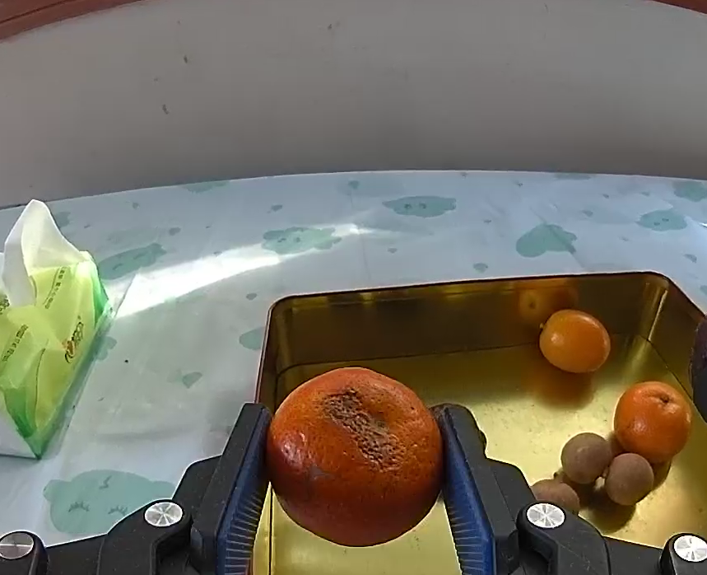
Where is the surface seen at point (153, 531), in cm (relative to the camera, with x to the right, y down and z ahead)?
(-3.3, 4.0, 7.2)

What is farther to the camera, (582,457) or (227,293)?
(227,293)

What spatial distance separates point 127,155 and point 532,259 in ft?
1.836

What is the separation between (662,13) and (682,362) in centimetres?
52.7

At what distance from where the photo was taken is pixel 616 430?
0.220m

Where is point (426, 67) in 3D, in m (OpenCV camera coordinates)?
(0.090, -0.271, 0.579)

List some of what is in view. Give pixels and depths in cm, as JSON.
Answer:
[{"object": "scarred orange", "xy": [355, 453], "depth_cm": 9.8}]

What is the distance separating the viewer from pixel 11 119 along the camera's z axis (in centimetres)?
61.7

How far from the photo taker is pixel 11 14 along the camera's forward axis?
0.521 metres

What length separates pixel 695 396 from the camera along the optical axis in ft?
0.383

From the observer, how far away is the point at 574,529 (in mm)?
73

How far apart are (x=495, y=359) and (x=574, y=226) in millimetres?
206

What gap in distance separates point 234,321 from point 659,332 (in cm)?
27.3

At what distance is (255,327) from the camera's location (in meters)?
0.318

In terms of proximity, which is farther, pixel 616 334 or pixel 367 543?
pixel 616 334

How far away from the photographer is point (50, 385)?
238 mm

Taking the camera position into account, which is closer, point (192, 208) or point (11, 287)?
point (11, 287)

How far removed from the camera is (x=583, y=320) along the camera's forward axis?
26.0 centimetres
